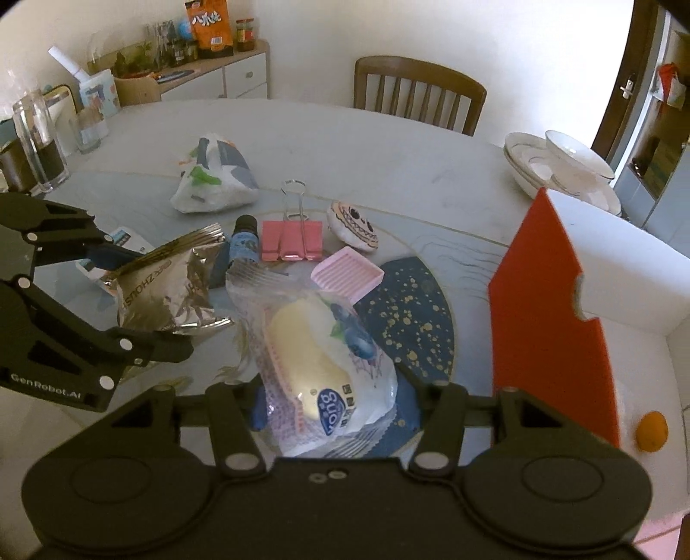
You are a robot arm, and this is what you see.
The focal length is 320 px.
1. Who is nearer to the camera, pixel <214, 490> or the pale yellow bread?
pixel <214, 490>
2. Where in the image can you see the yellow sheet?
Not in this picture
